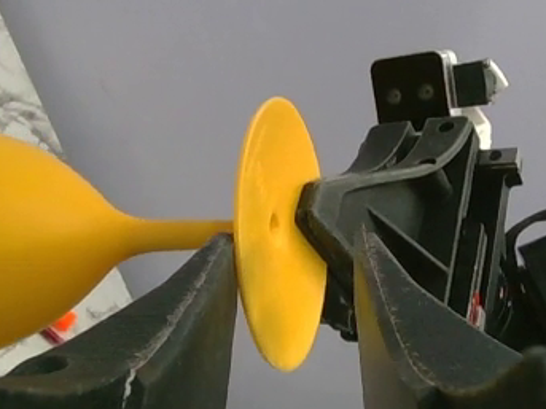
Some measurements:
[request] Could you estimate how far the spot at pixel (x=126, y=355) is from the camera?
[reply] 8.1 centimeters
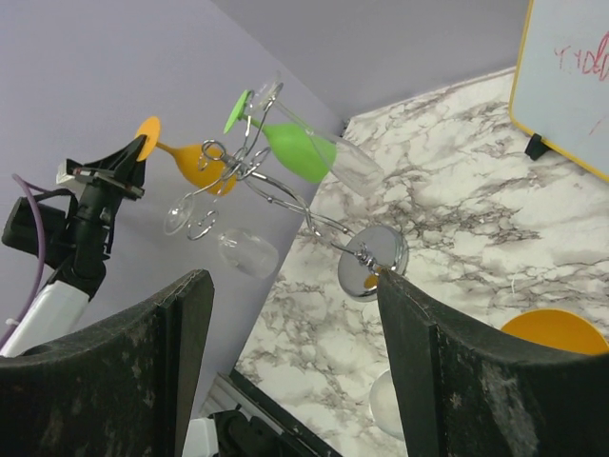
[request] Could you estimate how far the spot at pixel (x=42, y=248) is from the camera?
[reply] 48.6 centimeters
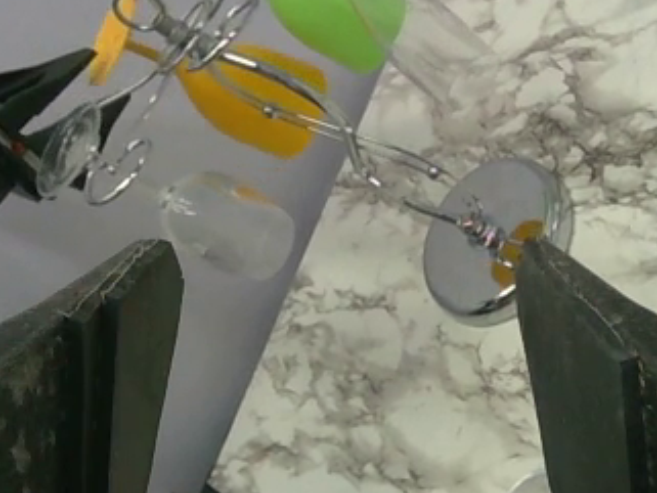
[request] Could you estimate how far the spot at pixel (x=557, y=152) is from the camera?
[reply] 66.6 centimeters
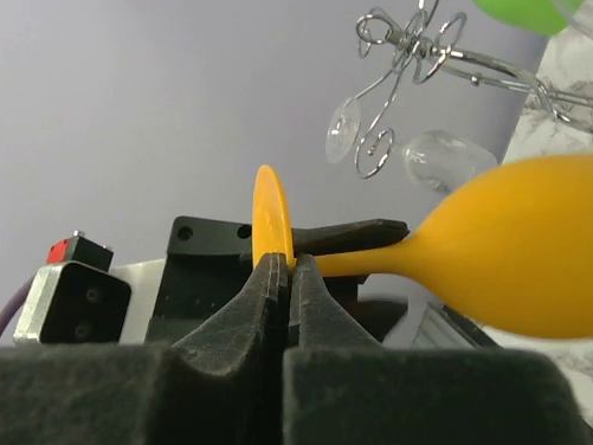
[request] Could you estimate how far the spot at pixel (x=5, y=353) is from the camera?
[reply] 3.5 centimeters
